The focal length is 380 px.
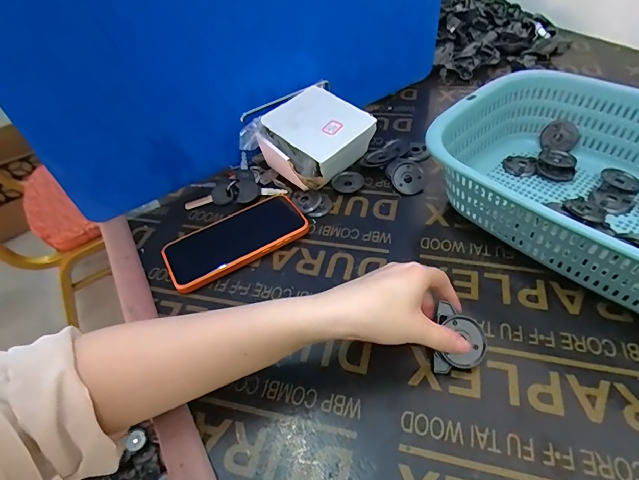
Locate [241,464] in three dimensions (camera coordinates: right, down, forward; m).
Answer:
(-0.061, 0.175, 0.297)

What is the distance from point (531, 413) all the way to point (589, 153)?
1.124 ft

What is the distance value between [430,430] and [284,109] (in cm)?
41.4

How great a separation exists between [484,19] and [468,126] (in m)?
0.41

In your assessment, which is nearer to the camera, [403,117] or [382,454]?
[382,454]

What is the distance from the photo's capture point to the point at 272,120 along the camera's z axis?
49.3 centimetres

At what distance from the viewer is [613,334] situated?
0.34 meters

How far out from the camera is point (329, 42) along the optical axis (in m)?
0.53

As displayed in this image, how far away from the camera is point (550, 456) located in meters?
0.28

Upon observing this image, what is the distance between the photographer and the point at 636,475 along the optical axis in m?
0.27

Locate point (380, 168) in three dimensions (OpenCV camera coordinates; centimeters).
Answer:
(8.3, -9.7, 51.9)

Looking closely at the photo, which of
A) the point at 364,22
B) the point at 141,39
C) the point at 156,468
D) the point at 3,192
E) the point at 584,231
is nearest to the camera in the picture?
the point at 141,39

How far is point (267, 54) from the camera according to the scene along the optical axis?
1.545 ft

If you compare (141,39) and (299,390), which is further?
(299,390)

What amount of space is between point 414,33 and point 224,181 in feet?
1.27

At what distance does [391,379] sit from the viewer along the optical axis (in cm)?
33.4

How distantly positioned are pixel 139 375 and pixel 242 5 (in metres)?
0.34

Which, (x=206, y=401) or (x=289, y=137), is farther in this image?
(x=289, y=137)

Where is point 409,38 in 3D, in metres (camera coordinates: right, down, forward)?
(0.143, -0.323, 0.610)

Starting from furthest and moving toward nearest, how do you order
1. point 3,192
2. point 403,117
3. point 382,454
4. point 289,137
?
point 3,192 > point 403,117 > point 289,137 > point 382,454

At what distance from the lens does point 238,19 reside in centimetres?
37.6

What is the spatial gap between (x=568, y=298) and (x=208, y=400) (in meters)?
0.35

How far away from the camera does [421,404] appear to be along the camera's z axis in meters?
0.32
